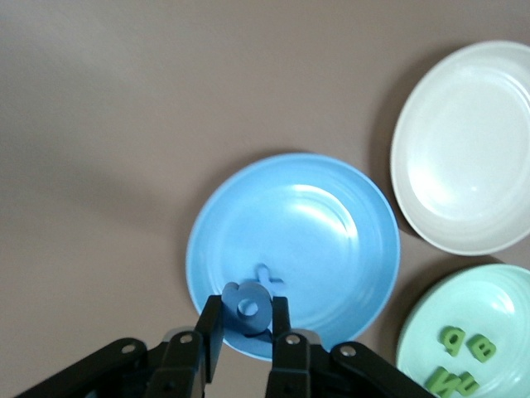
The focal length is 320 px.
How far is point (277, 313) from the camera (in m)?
0.141
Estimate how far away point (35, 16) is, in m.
0.243
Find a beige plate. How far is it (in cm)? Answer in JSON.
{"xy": [464, 148], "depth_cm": 31.9}
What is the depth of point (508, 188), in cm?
33.5
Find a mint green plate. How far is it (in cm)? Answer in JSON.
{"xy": [497, 298], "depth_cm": 36.0}
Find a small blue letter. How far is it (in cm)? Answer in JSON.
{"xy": [248, 305], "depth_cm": 15.0}
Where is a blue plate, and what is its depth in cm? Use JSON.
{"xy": [315, 231], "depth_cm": 30.7}
